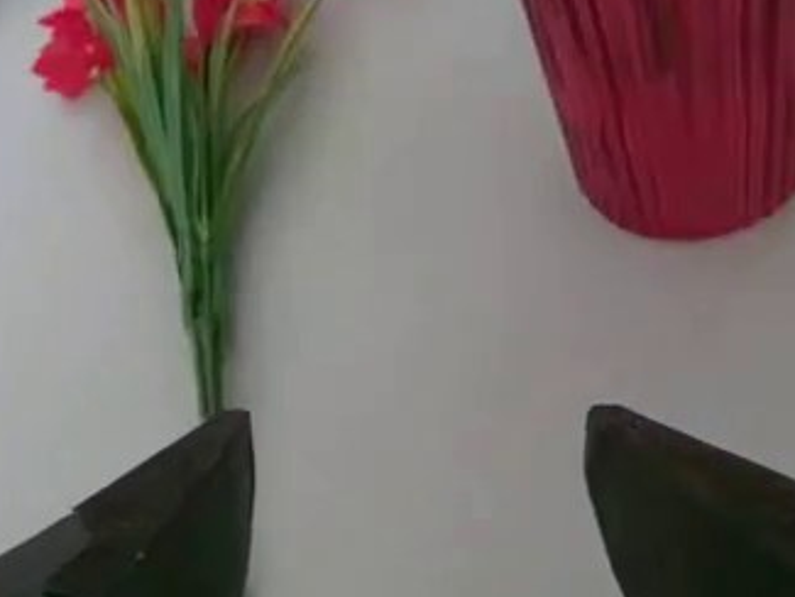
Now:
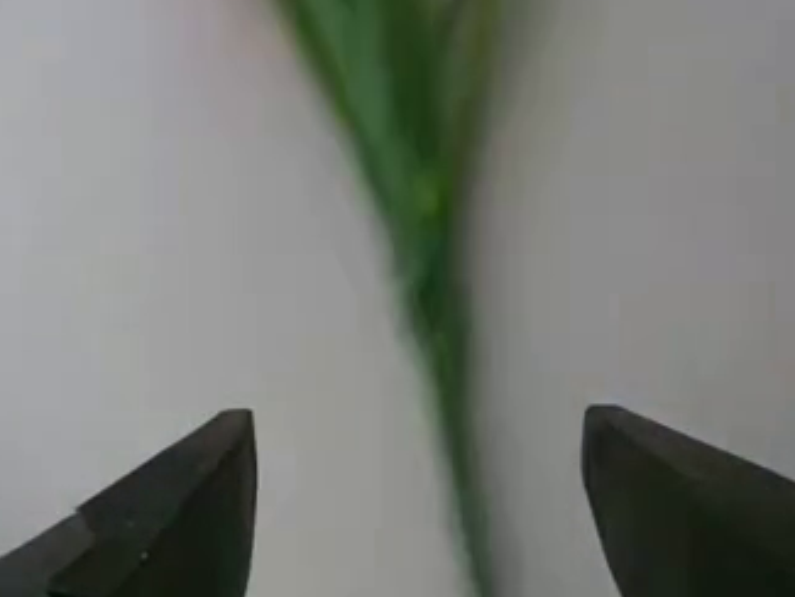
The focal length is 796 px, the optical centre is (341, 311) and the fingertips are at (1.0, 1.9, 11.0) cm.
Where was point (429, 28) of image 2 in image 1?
[219, 142]
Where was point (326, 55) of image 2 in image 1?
[150, 156]
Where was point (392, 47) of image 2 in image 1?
[194, 154]
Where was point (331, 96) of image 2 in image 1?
[151, 186]
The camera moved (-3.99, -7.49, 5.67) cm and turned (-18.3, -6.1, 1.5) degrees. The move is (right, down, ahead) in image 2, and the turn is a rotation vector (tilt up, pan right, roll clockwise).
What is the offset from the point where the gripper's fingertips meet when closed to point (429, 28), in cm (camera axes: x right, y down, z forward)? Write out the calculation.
Match in image 1: (219, 142)
Lens distortion: small
Without the rotation = (219, 142) rotated by (18.3, 6.1, -1.5) degrees = (287, -147)
Shift in y = -147 - 28 = -175 px
Pixels from centre = -147 - 311 = -458 px
Depth = (focal length * move down - pixels from centre * move ahead) / shift = (796 * (-7.49) - (-458) * 5.67) / (-175) = (-5962.04 - (-2596.86)) / (-175) = -3365.18 / (-175) = 19.2 cm
Right of the camera = (x - centre x) * depth / focal length = (429 - 341) * 19.2 / 796 = 2.1 cm
Down from the camera = (y - centre y) * depth / focal length = (28 - 311) * 19.2 / 796 = -6.8 cm
Offset = (right, down, depth) - fingertips = (2.1, -6.8, 19.2) - (1.0, 1.9, 11.0) = (1.1, -8.7, 8.2) cm
If I closed now, would that point be between the fingertips? no
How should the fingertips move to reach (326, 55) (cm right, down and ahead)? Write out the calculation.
Match in image 1: (150, 156)
Lens distortion: small
Without the rotation = (150, 156) rotated by (18.3, 6.1, -1.5) degrees = (213, -125)
Shift in y = -125 - 55 = -180 px
Pixels from centre = -125 - 311 = -436 px
Depth = (focal length * move down - pixels from centre * move ahead) / shift = (796 * (-7.49) - (-436) * 5.67) / (-180) = (-5962.04 - (-2472.12)) / (-180) = -3489.92 / (-180) = 19.4 cm
Right of the camera = (x - centre x) * depth / focal length = (326 - 341) * 19.4 / 796 = -0.4 cm
Down from the camera = (y - centre y) * depth / focal length = (55 - 311) * 19.4 / 796 = -6.2 cm
Offset = (right, down, depth) - fingertips = (-0.4, -6.2, 19.4) - (1.0, 1.9, 11.0) = (-1.4, -8.1, 8.4) cm
If I closed now, would that point be between the fingertips? no
